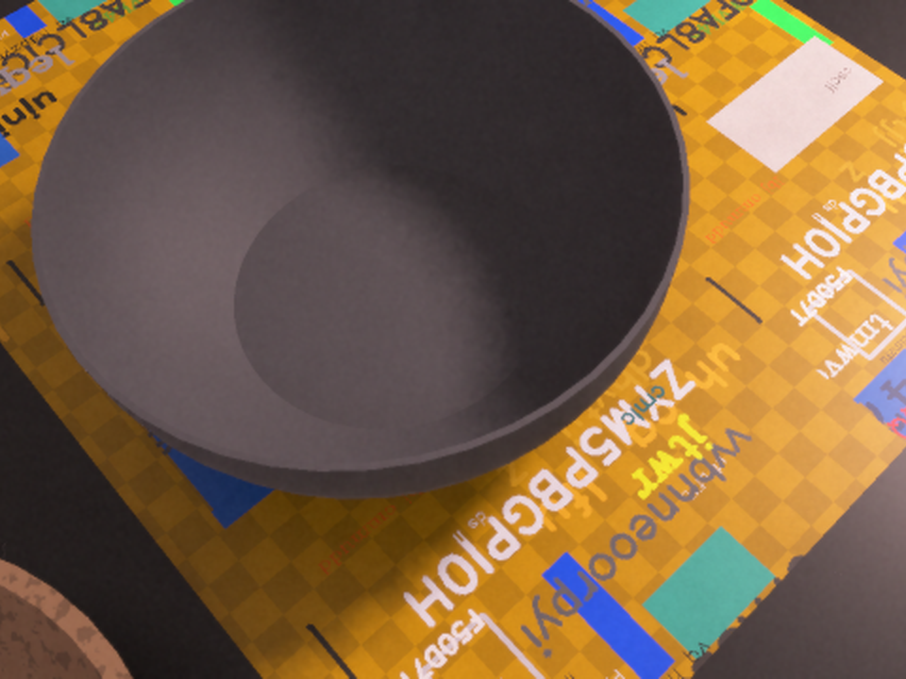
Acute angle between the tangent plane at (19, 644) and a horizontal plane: 46°
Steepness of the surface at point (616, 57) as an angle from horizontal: 88°
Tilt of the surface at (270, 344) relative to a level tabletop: 0°
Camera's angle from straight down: 29°
